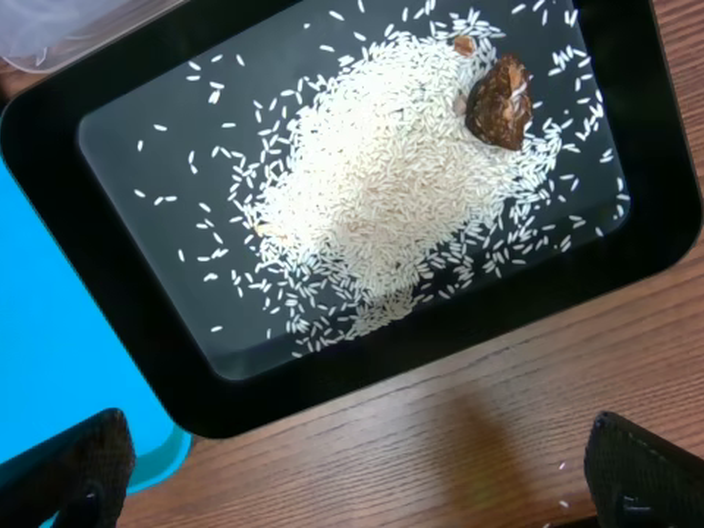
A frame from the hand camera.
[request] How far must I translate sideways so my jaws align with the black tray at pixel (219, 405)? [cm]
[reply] 7.8cm to the left.
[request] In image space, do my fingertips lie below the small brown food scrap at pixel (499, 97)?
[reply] Yes.
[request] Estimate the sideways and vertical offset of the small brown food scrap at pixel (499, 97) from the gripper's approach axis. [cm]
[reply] 6.0cm to the right, 5.1cm up.
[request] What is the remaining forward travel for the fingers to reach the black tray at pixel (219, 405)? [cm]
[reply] 13.6cm.
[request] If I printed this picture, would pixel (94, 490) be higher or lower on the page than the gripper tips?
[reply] Lower.
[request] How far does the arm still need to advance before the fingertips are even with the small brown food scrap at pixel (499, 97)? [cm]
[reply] 14.1cm.
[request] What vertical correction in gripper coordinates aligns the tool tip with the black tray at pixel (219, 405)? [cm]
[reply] 11.2cm down.
